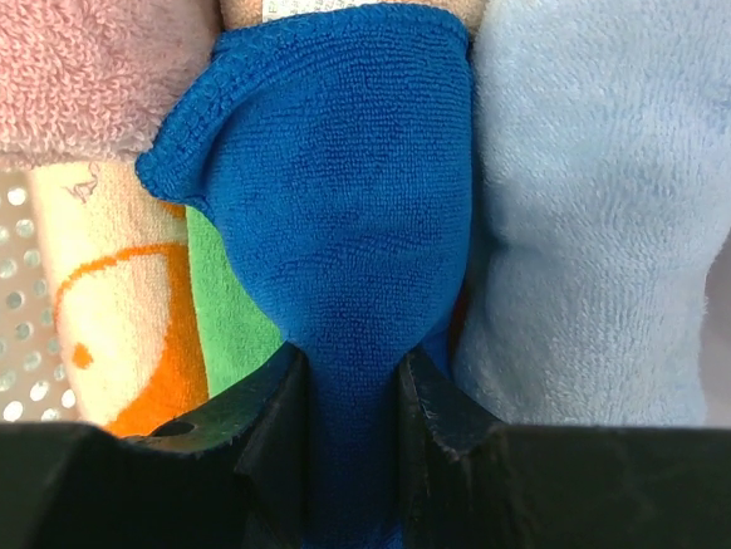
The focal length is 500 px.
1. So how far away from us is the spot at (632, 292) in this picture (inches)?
4.6
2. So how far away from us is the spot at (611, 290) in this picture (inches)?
4.6
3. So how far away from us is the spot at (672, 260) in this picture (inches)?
4.6
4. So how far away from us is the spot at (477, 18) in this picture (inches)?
4.6
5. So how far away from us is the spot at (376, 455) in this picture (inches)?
4.6
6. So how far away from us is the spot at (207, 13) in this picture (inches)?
4.4
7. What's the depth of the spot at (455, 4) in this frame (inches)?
4.4
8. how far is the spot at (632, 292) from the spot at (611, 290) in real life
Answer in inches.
0.2
